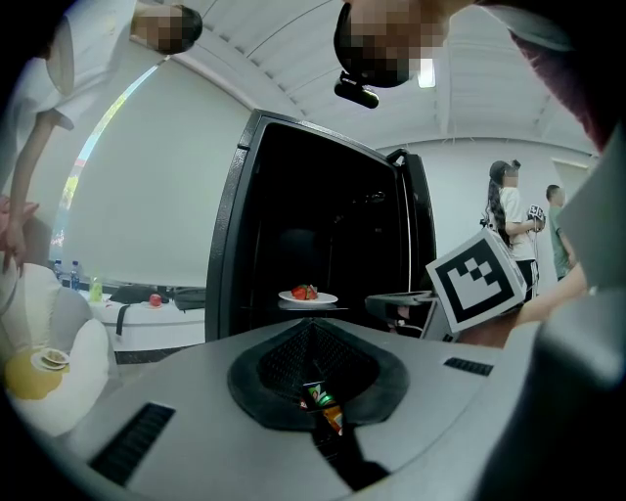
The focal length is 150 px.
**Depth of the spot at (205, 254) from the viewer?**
105.1 cm

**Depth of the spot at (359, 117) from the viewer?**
175.7 cm

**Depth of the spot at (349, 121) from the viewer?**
186.7 cm

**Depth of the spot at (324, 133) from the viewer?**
25.0 cm

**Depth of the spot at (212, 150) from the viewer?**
105.6 cm

